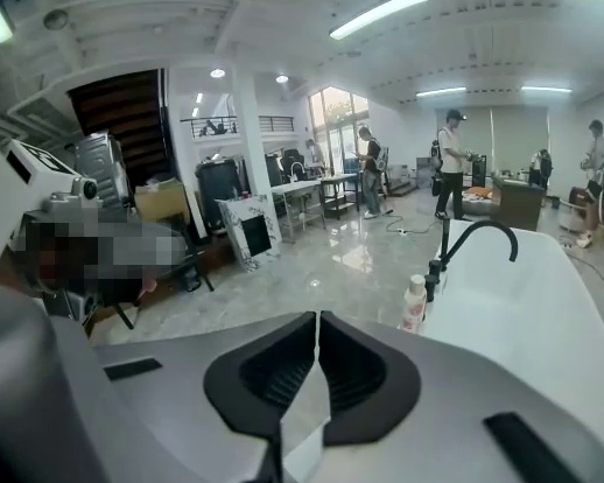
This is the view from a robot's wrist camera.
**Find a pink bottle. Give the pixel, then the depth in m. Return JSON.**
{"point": [415, 302], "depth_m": 0.31}

